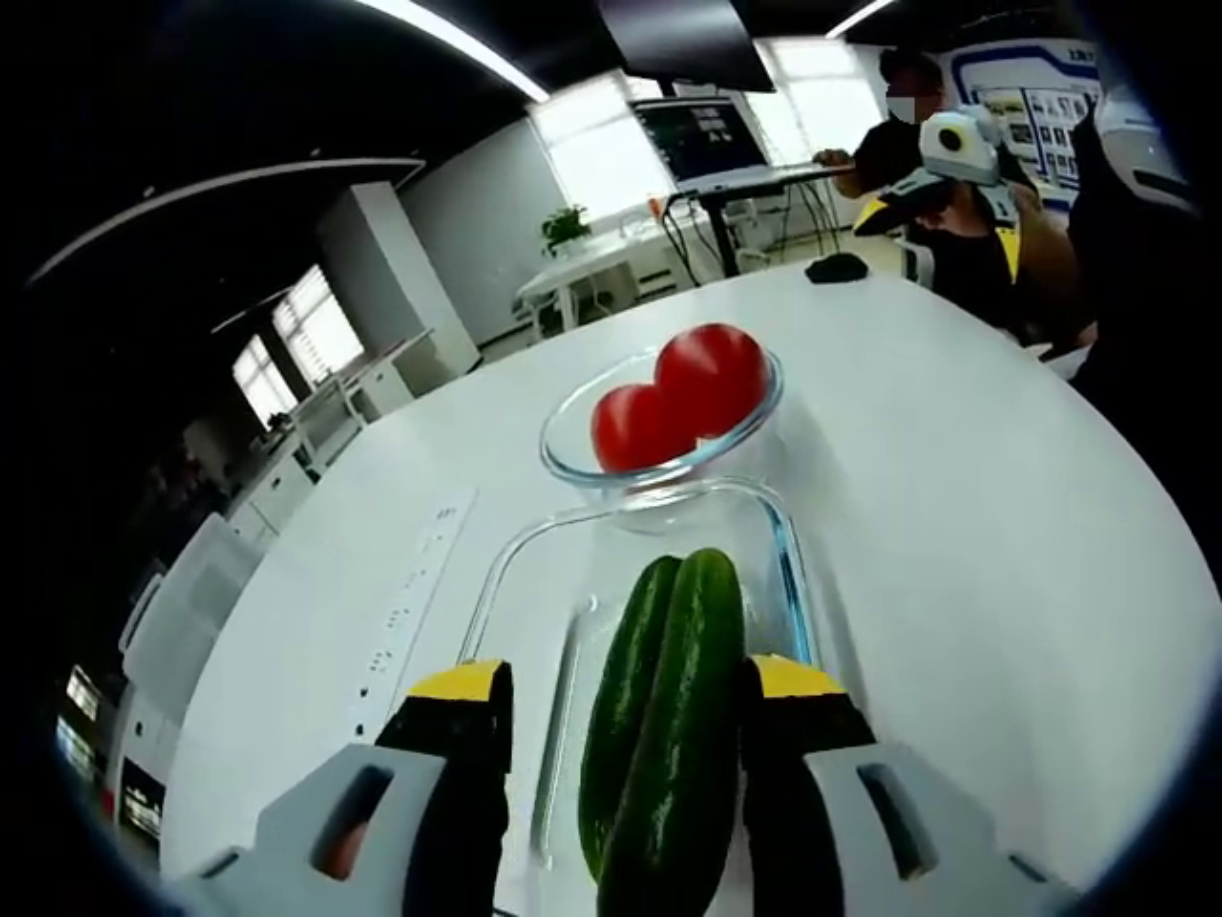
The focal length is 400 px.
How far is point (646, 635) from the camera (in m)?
0.118
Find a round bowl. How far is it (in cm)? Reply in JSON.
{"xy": [739, 440], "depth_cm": 19.8}
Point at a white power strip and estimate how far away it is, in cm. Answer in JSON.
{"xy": [405, 610], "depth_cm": 28.7}
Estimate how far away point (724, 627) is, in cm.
10.8
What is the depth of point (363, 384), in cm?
228.1
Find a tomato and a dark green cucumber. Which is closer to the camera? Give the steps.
Tomato: pixel (711, 371), depth ~ 20.3 cm
Dark green cucumber: pixel (673, 778), depth ~ 7.1 cm
Comparison: 7.1 < 20.3
Closer to the camera: dark green cucumber
